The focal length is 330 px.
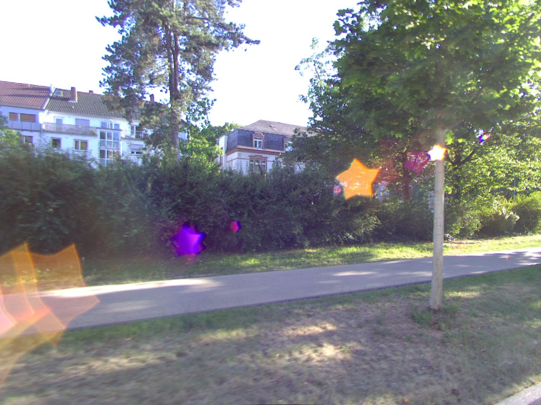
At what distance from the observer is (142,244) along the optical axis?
6.94 m

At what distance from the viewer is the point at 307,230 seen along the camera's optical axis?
9384mm

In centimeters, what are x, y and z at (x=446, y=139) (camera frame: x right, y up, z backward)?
(192, 66, -353)

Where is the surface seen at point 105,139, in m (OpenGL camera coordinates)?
(-23.34, 8.56, -48.49)

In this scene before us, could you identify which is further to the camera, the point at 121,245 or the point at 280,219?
the point at 280,219

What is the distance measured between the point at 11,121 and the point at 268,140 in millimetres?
33636

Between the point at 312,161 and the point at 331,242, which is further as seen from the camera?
the point at 312,161

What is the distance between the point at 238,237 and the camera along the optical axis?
27.4ft

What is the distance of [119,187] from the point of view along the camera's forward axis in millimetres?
8423

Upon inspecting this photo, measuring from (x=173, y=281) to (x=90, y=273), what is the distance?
1.83 metres

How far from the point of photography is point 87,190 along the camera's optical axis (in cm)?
715

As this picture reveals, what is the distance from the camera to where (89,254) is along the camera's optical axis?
695 centimetres

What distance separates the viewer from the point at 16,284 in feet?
21.1

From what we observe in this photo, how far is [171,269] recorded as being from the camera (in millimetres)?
7373

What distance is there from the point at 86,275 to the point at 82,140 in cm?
4297

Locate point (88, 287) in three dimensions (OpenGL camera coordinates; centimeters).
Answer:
(-354, -159, -665)

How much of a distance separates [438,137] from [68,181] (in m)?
7.45

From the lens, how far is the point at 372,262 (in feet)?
29.4

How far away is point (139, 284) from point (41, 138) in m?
44.6

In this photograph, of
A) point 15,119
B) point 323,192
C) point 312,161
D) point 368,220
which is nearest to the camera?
point 323,192

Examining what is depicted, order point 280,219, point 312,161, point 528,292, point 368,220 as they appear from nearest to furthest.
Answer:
1. point 528,292
2. point 280,219
3. point 368,220
4. point 312,161

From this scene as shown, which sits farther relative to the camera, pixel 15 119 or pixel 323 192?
pixel 15 119

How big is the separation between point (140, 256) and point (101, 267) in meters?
1.20
